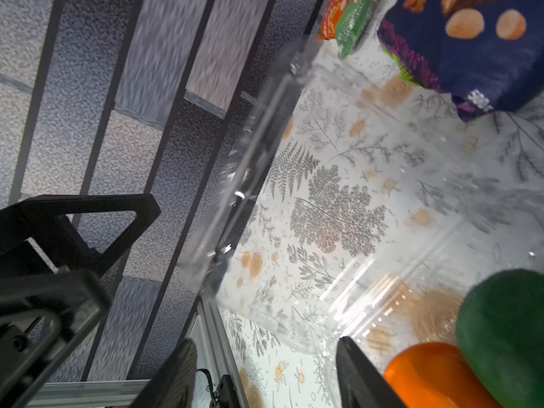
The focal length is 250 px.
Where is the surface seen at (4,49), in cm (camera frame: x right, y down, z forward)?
(-35.7, -19.2, 32.0)

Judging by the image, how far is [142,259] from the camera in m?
0.488

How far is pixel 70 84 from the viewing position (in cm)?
35.8

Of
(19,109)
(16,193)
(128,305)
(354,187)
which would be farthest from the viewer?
(128,305)

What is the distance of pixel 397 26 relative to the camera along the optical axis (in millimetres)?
252

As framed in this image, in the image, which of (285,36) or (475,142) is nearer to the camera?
(475,142)

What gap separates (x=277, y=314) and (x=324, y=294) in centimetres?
8.9

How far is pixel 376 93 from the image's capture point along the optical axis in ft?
0.988

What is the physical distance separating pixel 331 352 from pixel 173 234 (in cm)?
37.0

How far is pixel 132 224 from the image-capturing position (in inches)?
6.43

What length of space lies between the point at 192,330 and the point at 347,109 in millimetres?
533

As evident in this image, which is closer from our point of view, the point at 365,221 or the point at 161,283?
the point at 365,221

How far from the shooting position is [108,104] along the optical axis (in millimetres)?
385

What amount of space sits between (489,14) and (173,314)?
25.48 inches

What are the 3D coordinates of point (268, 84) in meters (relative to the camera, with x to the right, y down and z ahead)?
(-0.007, -0.216, 0.485)

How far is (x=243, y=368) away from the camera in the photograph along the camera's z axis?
14.33 inches

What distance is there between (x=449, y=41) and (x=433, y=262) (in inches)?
6.24

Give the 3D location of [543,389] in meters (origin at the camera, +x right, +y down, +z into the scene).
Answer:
(0.103, 0.066, 0.096)

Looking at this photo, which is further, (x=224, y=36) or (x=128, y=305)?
(x=128, y=305)

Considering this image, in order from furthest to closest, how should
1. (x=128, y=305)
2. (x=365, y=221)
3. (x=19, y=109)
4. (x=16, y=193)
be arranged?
(x=128, y=305) → (x=16, y=193) → (x=19, y=109) → (x=365, y=221)

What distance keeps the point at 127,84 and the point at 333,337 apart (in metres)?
0.443

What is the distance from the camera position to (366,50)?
1.109 feet

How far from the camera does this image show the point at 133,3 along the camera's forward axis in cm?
36.1
